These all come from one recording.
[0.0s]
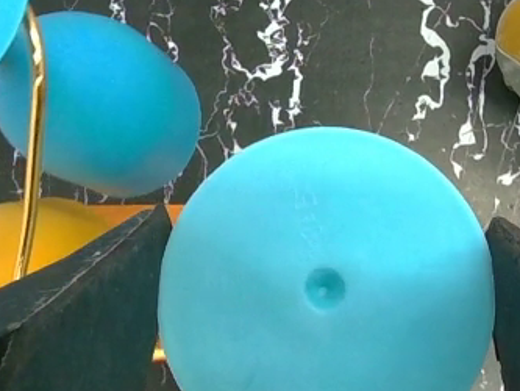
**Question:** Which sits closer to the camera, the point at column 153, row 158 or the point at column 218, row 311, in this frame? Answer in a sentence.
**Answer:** The nearer one is the point at column 218, row 311.

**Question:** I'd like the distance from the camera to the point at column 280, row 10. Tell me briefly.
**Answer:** 51.3 cm or so.

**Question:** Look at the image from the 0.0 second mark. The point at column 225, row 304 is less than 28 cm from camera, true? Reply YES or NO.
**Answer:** YES.

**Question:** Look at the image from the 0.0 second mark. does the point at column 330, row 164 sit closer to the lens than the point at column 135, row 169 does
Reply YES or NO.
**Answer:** YES.

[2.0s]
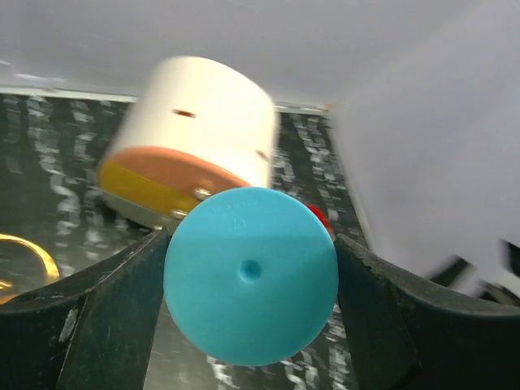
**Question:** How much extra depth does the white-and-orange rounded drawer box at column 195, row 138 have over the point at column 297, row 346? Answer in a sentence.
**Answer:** The gap is 23.5 cm.

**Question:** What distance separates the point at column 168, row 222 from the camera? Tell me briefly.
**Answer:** Roughly 49.0 cm from the viewpoint.

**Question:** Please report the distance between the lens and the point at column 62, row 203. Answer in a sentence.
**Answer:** It's 48.9 cm away.

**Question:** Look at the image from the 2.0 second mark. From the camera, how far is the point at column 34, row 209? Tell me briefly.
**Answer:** Maybe 46.5 cm.

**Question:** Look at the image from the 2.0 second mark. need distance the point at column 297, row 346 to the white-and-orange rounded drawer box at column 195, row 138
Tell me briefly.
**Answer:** roughly 28.1 cm

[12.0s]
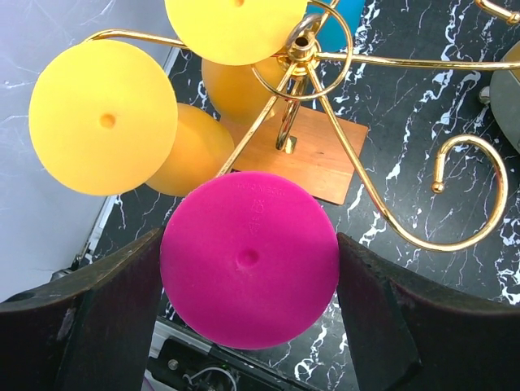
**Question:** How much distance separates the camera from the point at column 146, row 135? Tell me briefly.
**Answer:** Around 15.2 cm.

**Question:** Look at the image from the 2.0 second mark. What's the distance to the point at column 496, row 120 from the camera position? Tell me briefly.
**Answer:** Depth: 67.2 cm.

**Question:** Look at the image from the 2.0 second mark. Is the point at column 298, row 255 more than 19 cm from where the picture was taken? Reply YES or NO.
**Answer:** NO.

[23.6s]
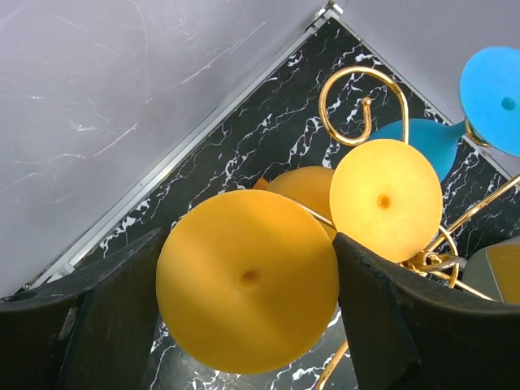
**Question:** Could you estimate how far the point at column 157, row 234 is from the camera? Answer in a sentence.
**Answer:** That's 13.9 cm.

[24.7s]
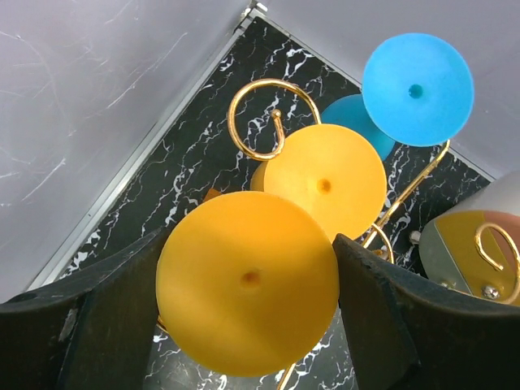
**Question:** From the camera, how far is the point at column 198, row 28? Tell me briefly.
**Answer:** Roughly 45.8 cm from the viewpoint.

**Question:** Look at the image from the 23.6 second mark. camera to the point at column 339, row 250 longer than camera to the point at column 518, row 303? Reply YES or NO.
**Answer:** NO.

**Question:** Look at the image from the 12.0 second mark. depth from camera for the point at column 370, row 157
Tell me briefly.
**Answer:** 47.6 cm or so.

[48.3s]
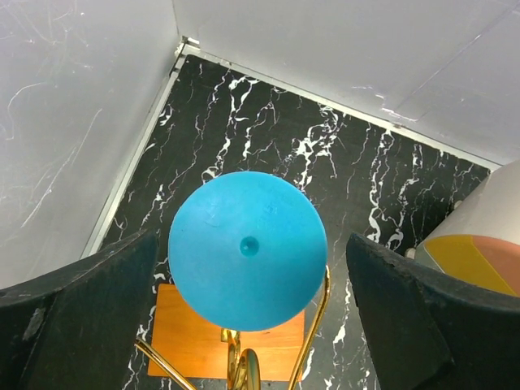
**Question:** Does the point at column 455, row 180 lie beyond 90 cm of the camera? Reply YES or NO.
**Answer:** NO.

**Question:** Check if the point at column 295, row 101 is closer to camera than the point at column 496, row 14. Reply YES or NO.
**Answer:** NO.

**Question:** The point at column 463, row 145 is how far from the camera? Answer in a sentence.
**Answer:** I'd estimate 56.9 cm.

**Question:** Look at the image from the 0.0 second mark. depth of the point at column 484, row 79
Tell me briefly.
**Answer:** Somewhere near 48.5 cm.

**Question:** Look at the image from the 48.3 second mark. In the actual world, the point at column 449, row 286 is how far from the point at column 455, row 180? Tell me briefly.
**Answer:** About 56.3 cm apart.

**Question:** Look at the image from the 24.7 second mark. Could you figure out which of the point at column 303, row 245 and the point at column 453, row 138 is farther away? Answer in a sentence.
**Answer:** The point at column 453, row 138 is deeper.

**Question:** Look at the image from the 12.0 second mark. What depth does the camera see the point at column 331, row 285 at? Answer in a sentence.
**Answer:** That's 13.1 cm.

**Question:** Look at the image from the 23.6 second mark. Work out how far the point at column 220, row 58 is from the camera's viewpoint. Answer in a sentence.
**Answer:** It's roughly 41.2 cm from the lens.

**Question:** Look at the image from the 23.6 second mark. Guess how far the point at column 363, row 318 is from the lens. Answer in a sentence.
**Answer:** It's 11.2 cm away.

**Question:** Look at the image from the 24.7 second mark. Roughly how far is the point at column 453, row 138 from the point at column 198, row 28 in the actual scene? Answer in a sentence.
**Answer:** It's about 52.6 cm.

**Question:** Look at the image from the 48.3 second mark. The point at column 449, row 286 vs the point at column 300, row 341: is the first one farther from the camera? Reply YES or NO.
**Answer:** NO.

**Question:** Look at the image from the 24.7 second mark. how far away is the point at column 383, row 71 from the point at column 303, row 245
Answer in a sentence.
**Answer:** The distance is about 14.3 cm.

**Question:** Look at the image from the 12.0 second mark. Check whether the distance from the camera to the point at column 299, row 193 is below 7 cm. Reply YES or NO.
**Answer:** NO.

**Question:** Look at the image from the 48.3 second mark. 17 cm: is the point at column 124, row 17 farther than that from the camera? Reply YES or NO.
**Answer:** YES.

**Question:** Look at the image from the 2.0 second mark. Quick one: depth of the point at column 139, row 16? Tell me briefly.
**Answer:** Maybe 48.1 cm.

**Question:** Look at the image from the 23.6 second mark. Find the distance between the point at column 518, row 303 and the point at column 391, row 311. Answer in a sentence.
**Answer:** My estimate is 47.4 cm.

